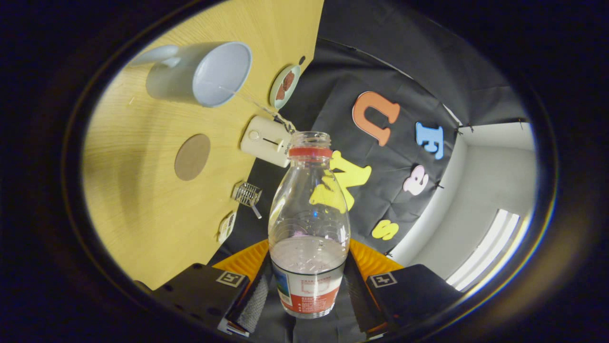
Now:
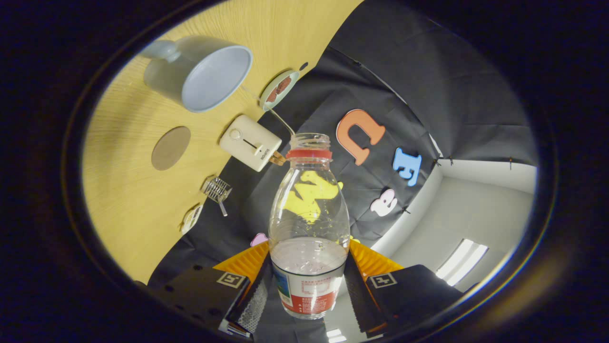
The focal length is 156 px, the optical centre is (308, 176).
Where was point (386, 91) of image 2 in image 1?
[389, 70]
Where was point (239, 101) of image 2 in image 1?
[250, 103]
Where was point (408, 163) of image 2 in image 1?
[431, 136]
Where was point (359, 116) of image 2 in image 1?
[371, 98]
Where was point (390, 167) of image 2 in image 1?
[414, 143]
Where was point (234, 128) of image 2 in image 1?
[252, 129]
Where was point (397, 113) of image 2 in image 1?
[406, 88]
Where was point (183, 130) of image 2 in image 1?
[201, 137]
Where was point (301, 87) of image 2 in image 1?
[307, 80]
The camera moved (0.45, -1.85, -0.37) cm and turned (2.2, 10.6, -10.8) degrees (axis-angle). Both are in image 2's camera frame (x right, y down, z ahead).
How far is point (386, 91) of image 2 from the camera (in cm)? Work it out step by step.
Match in image 1: (389, 70)
Lens distortion: too large to triangulate
Depth by eye: about 79.2 cm
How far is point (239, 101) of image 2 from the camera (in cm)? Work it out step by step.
Match in image 1: (250, 103)
Lens distortion: too large to triangulate
Depth by eye: about 33.6 cm
